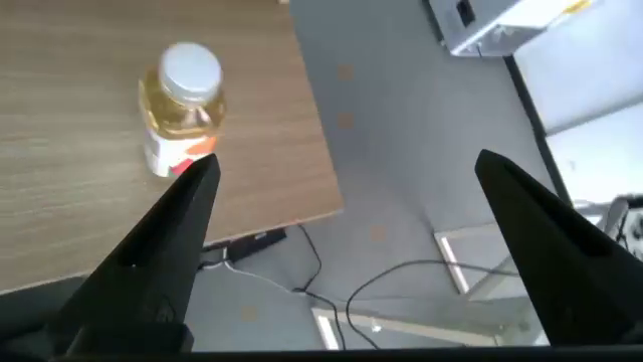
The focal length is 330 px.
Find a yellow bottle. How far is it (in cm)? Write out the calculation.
Position in the image: (181, 111)
Endpoints: (142, 111), (224, 105)
Span in pixels = sqrt((224 - 142)^2 + (111 - 105)^2) = 82 px
Physical span: about 6.1 cm
Distance = focal length * physical span / span in pixels = 330 * 6.1 / 82 = 24.5 cm
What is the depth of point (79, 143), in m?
0.34
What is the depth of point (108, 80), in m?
0.36
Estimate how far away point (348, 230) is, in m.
1.33
